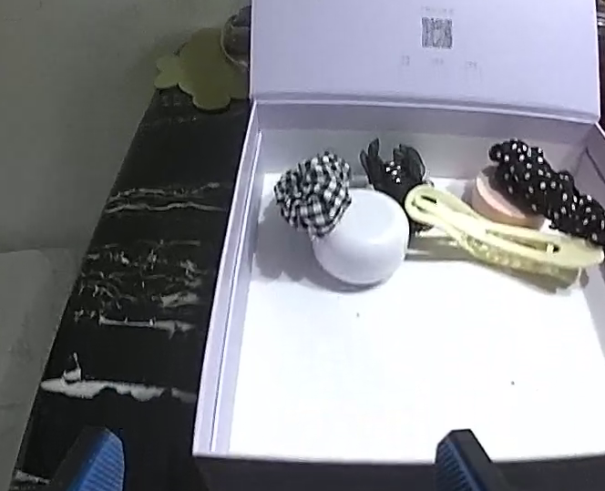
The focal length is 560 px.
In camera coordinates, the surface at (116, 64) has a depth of 56.7 cm.
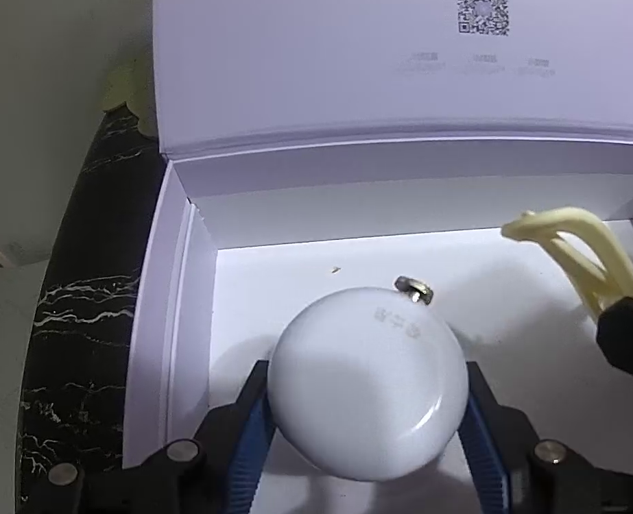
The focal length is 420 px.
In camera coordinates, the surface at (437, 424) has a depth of 8.8 cm.
